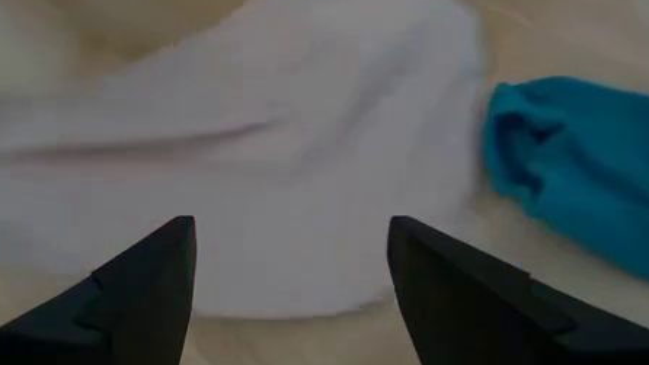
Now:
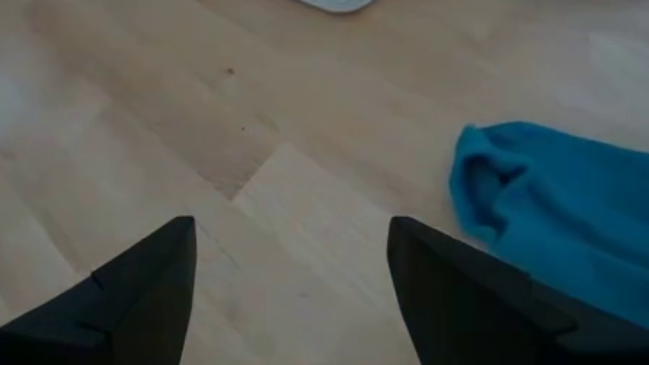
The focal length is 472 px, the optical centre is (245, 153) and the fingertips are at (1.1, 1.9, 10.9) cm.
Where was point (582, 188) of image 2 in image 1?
[623, 143]
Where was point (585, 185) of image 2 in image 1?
[626, 141]
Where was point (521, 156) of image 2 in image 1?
[558, 112]
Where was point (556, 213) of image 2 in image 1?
[595, 170]
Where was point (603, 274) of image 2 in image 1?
[642, 230]
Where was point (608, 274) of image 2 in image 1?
[648, 230]
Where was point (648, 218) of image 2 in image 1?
out of view
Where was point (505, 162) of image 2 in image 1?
[541, 119]
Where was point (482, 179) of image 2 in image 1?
[517, 138]
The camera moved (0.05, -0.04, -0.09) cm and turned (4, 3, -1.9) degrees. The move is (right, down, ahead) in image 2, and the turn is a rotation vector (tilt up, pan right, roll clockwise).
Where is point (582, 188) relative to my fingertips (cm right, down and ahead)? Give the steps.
In image 1: (623, 143)
Lens distortion: small
With the camera's turn undone = (623, 143) rotated by (-4, -3, 1.9) degrees = (584, 187)
Disparity in x = 584 - 582 = 2 px, too small to triangulate
Depth by eye ≈ 18.9 cm
Right of the camera ≈ 13.7 cm
Down from the camera ≈ 1.4 cm
From the fingertips = (right, down, depth) - fingertips = (13.7, 1.4, 18.9) - (1.1, 1.9, 10.9) = (12.6, -0.5, 8.0) cm
Would the fingertips close on that exact spot? no
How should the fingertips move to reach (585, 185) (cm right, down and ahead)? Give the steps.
In image 1: (626, 141)
Lens distortion: small
With the camera's turn undone = (626, 141) rotated by (-4, -3, 1.9) degrees = (587, 186)
Disparity in x = 587 - 585 = 2 px, too small to triangulate
Depth by eye ≈ 18.9 cm
Right of the camera ≈ 13.8 cm
Down from the camera ≈ 1.3 cm
From the fingertips = (right, down, depth) - fingertips = (13.8, 1.3, 18.9) - (1.1, 1.9, 10.9) = (12.7, -0.6, 8.0) cm
Would the fingertips close on that exact spot? no
